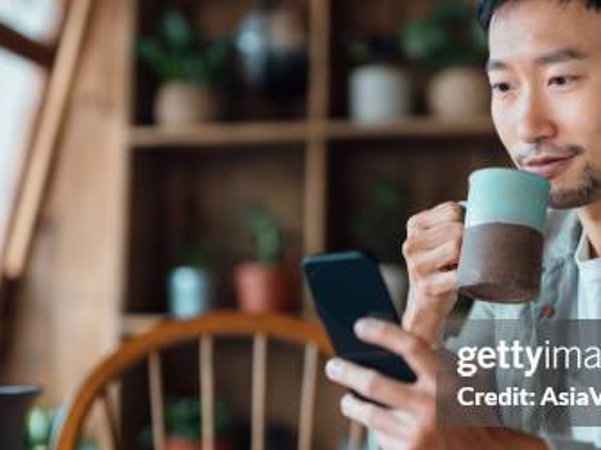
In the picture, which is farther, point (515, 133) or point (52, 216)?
point (52, 216)

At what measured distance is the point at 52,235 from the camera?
12.8 feet

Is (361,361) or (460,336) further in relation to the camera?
(460,336)

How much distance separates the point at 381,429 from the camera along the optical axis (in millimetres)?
978

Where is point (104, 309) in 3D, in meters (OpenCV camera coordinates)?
(-0.62, 0.27, 3.82)

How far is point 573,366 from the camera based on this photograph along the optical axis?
158cm

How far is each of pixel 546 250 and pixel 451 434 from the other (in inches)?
30.2

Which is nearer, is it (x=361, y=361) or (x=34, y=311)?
(x=361, y=361)

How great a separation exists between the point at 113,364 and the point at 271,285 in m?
1.71

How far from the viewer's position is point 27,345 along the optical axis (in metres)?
3.89

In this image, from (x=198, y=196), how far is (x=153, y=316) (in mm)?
469

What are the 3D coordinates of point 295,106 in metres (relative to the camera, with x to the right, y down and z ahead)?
(-0.02, -0.38, 3.84)

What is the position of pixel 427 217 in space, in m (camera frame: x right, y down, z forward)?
(0.14, -0.01, 1.32)

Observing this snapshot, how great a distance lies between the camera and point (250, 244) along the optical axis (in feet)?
12.6

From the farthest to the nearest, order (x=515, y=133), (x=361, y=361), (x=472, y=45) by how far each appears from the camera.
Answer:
(x=472, y=45)
(x=515, y=133)
(x=361, y=361)

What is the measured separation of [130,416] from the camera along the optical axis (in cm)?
354

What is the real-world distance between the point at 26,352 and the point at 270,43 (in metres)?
1.27

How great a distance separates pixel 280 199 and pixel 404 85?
1.95ft

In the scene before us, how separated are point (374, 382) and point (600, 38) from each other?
703 millimetres

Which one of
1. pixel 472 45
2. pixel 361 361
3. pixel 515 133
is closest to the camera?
pixel 361 361

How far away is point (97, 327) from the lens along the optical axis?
384 cm

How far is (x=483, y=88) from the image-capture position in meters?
3.44

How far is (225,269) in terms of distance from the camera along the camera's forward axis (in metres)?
3.84
